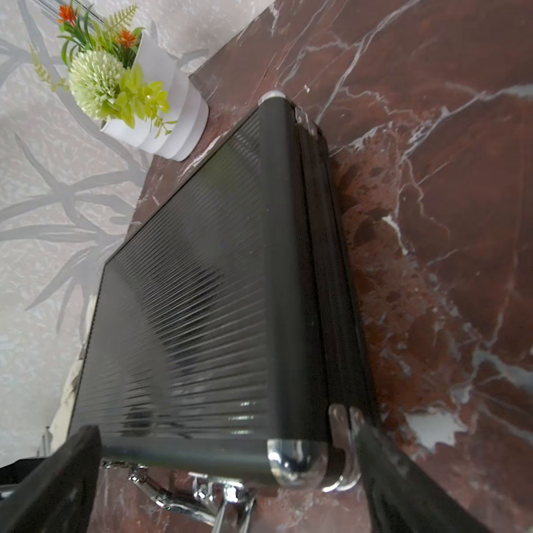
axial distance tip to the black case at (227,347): 0.055m
